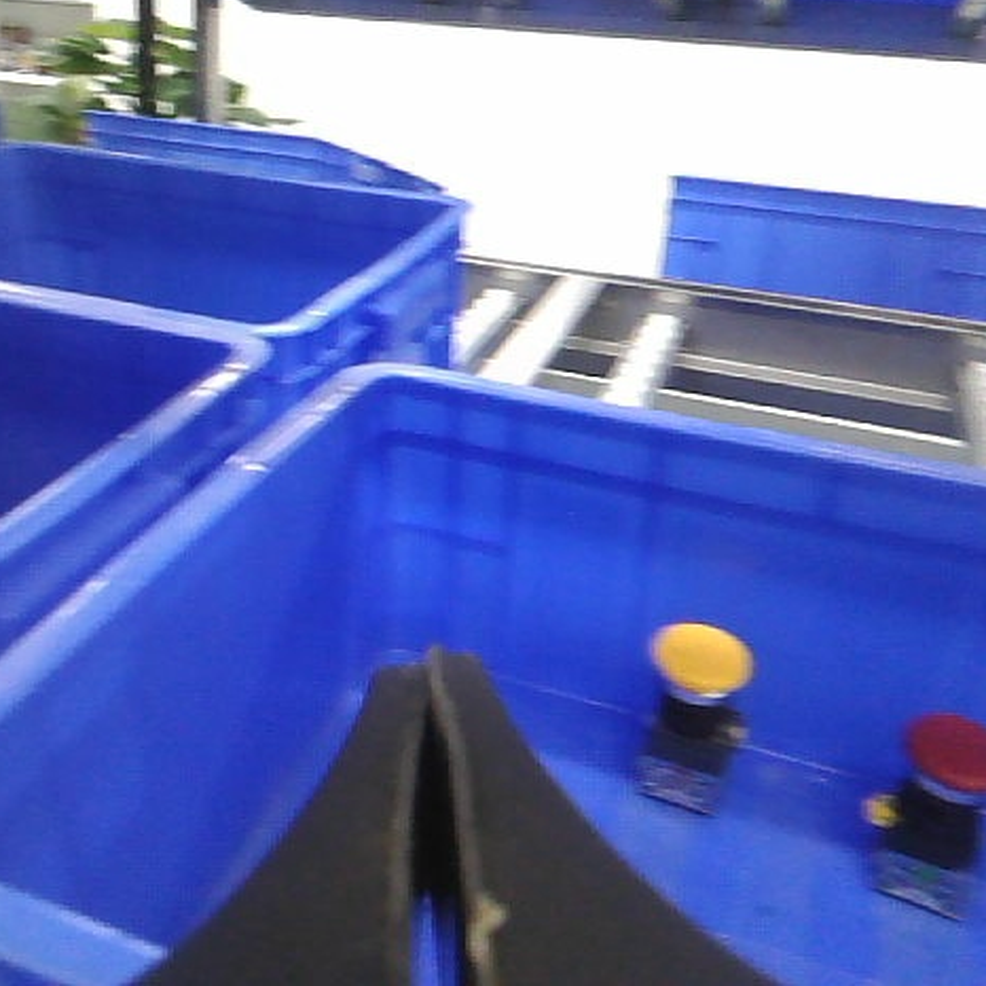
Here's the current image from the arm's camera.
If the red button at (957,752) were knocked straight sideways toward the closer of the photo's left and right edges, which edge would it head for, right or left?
right
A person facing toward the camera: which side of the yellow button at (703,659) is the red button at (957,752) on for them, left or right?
left
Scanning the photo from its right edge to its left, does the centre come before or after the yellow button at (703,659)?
after
